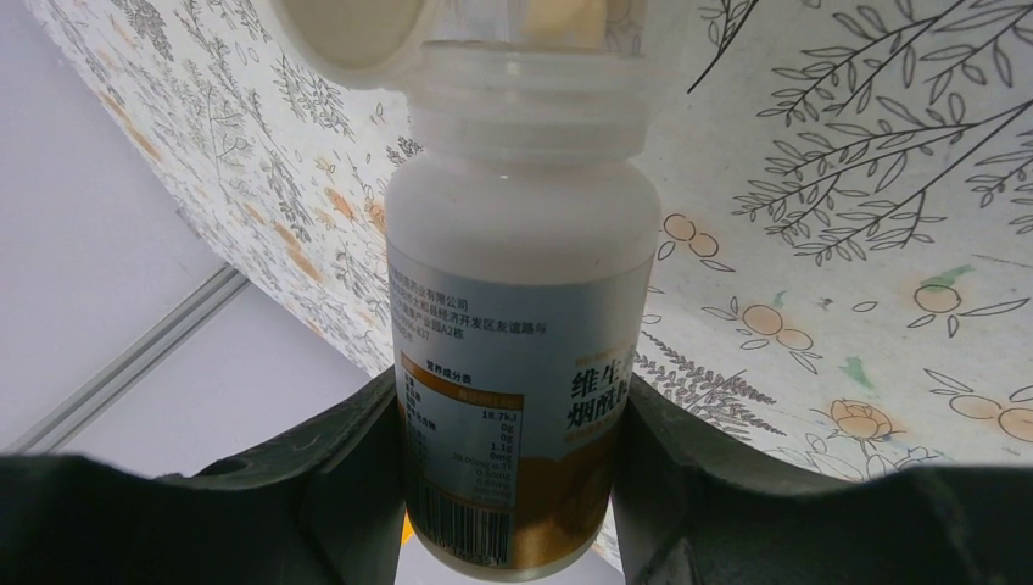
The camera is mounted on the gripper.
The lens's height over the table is 9.9 centimeters.
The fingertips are 5.0 centimeters off the table.
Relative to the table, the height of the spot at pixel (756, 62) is 0.0 centimeters.
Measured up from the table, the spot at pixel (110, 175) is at 3.2 centimeters.
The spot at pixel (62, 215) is 8.9 centimeters above the table.
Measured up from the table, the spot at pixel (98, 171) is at 3.8 centimeters.
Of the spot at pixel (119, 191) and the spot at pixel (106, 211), the spot at pixel (106, 211) is higher.
